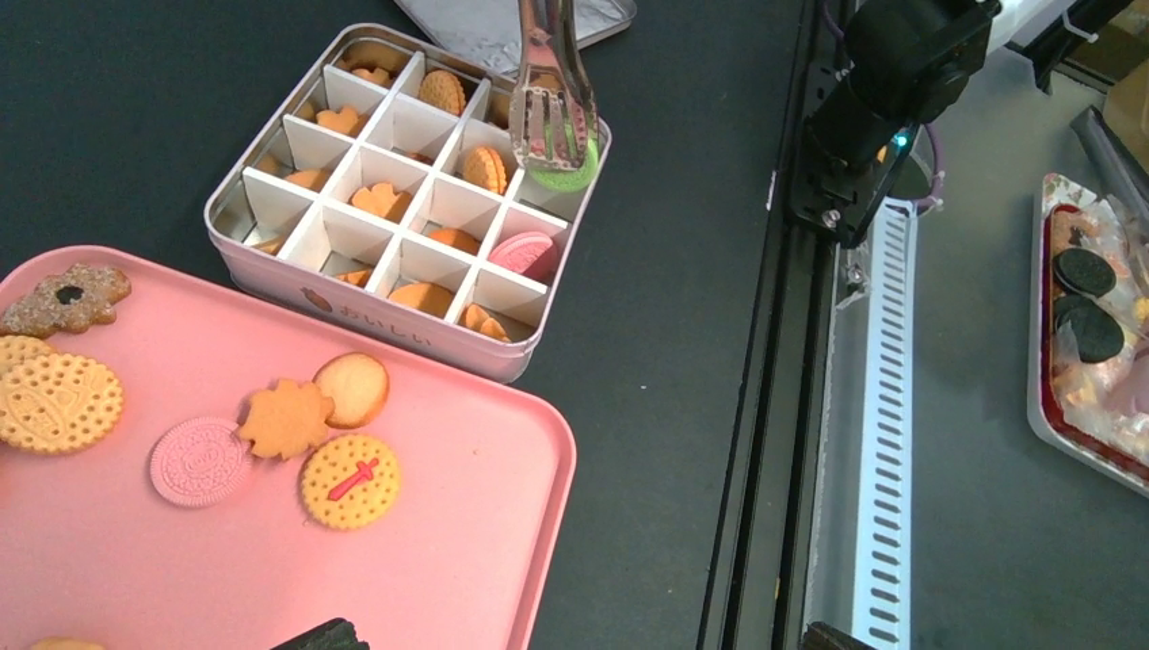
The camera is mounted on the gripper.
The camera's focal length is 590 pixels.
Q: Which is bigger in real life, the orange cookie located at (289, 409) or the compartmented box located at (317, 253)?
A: compartmented box
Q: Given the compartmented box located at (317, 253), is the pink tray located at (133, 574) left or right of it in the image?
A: left
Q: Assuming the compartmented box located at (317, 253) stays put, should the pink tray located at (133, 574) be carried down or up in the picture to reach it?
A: up
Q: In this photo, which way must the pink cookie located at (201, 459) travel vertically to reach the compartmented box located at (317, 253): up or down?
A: up
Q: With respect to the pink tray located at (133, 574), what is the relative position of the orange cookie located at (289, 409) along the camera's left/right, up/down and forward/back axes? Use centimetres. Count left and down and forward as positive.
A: -5.4, -7.0, +3.5
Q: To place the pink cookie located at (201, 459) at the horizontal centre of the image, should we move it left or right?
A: right
